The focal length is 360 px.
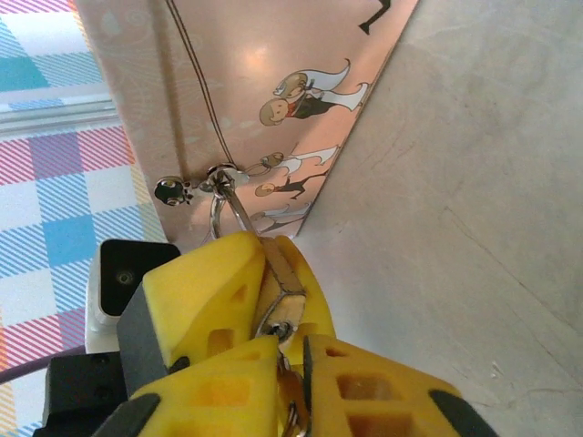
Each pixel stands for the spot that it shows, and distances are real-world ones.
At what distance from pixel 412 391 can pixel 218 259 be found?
59 mm

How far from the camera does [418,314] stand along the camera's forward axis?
134mm

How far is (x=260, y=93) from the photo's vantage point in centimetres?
11.3

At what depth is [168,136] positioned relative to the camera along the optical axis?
117 mm

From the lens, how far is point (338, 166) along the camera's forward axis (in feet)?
0.57

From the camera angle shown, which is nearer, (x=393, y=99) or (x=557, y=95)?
(x=557, y=95)

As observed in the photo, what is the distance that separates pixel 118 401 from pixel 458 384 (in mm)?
117

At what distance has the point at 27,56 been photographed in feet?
1.83

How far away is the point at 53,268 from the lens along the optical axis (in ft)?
2.19

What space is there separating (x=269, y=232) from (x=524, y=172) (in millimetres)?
165

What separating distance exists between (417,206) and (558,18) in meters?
0.06

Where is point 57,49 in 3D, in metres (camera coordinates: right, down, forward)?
(-0.362, -0.268, 0.559)

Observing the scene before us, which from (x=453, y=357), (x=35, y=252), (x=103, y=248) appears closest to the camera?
(x=453, y=357)

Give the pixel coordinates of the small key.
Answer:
[290, 398]

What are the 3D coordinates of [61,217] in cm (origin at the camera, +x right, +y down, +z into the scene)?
(-43.6, -0.5, 68.6)

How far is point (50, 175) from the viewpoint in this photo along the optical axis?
0.70 metres

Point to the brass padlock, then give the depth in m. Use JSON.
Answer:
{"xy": [283, 302], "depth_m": 0.097}

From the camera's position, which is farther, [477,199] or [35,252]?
[35,252]

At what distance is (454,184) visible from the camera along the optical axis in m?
0.10
